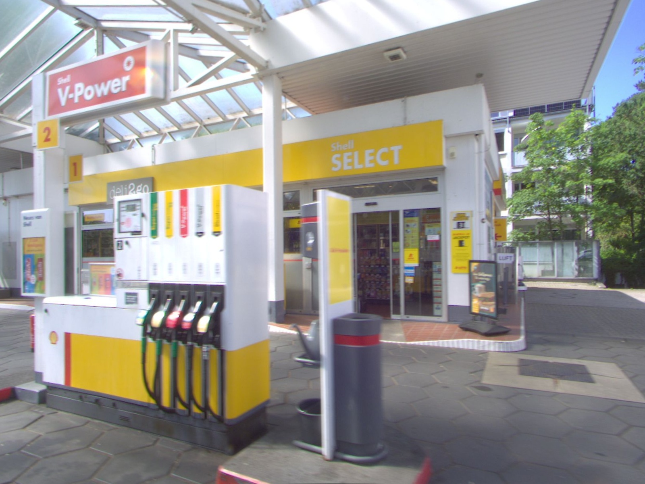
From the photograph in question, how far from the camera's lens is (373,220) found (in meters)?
12.4

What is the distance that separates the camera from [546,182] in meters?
19.4

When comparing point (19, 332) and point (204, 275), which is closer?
point (204, 275)

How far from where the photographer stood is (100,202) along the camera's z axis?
1190 centimetres

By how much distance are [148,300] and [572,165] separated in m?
20.3

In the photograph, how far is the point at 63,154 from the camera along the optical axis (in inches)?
175

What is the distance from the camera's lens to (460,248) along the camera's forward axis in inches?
287

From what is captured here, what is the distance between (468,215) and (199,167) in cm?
643

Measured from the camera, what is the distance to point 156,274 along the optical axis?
3245 mm

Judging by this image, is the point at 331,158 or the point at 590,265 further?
the point at 590,265

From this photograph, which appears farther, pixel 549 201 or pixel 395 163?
pixel 549 201

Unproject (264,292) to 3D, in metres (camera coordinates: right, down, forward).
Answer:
(-0.48, 0.40, 3.27)

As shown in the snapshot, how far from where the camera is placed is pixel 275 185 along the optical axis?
26.4 feet

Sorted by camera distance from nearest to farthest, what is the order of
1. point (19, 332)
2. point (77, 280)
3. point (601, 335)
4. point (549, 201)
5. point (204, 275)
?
point (204, 275) → point (77, 280) → point (601, 335) → point (19, 332) → point (549, 201)

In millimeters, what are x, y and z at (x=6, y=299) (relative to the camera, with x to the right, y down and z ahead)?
(-10166, 1778, 12959)

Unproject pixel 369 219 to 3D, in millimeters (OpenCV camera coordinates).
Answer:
(1472, -680, 12492)

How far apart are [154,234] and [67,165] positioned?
80.1 inches

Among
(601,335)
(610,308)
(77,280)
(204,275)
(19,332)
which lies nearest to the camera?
(204,275)

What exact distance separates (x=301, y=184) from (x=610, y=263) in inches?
1214

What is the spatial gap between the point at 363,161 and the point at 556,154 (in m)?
15.9

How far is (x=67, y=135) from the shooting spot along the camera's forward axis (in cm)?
445

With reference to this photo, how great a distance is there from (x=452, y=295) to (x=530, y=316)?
285cm

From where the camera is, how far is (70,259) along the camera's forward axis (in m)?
4.40
